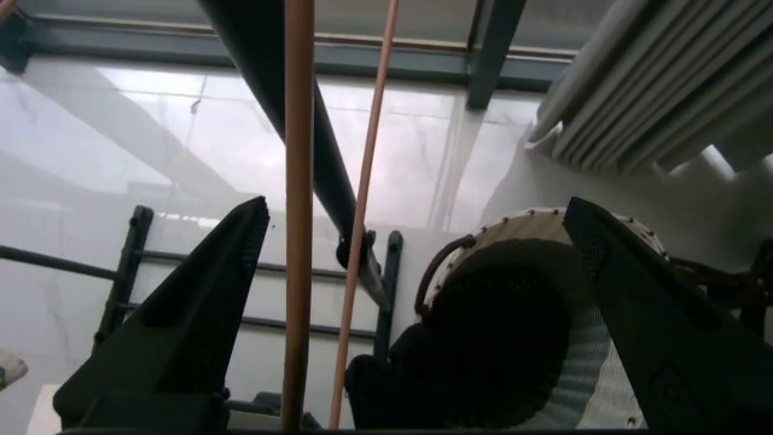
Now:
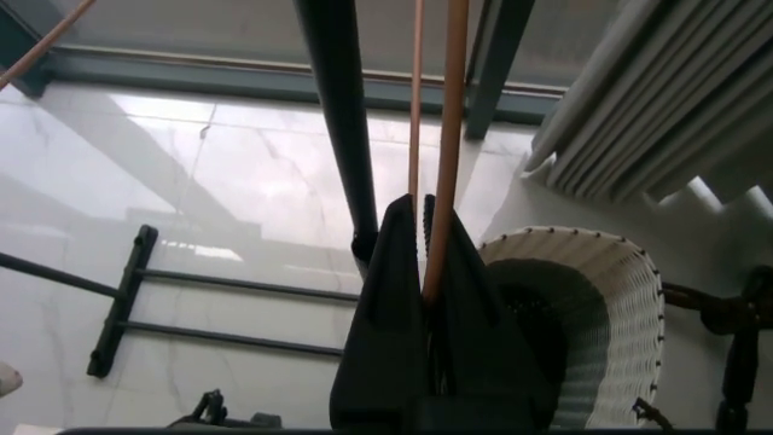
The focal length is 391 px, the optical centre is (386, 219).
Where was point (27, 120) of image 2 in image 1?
[11, 96]
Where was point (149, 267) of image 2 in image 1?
[146, 248]
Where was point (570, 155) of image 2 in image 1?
[576, 126]
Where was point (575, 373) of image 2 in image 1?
[577, 352]
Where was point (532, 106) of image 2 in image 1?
[538, 73]
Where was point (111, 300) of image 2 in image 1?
[111, 282]
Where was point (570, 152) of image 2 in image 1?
[576, 124]
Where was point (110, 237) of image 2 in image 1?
[106, 217]
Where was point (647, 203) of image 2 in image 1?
[658, 173]
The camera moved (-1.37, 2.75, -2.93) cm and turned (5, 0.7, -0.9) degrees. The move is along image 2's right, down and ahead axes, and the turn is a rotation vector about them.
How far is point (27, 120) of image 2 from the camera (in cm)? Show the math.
Same point in image 1: (11, 96)
Lens distortion: too large to triangulate
Depth: about 129.4 cm
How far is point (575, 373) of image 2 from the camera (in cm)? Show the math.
Same point in image 1: (577, 352)
Lens distortion: small
With the camera's turn undone = (577, 352) rotated by (-5, -0.7, 0.9) degrees = (575, 393)
Disparity in y = 393 - 373 = 20 px
Pixels from centre = 393 - 219 = 174 px
Depth = (focal length * move down - pixels from centre * move ahead) / disparity = (391 * 2.75 - 174 * (-2.93)) / 20 = (1075.25 - (-509.82)) / 20 = 1585.07 / 20 = 79.3 cm
